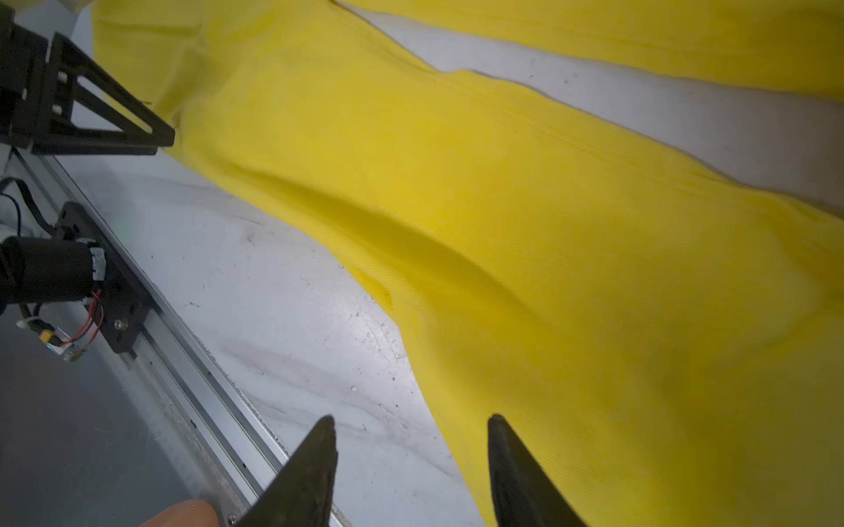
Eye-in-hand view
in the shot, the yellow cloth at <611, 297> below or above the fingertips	Above.
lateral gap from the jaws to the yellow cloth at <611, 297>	113 mm right.
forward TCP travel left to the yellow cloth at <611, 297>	74 mm.
